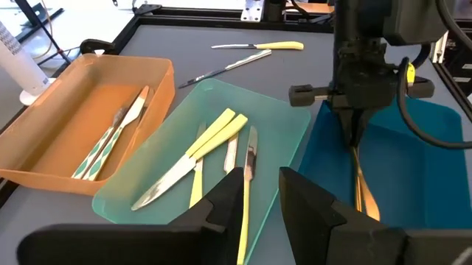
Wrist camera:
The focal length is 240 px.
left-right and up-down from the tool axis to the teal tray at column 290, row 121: right by 8.0 cm, down by 6.3 cm
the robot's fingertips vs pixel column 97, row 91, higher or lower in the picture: lower
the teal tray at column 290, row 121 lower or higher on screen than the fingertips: higher
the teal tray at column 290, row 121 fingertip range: 31.7 cm
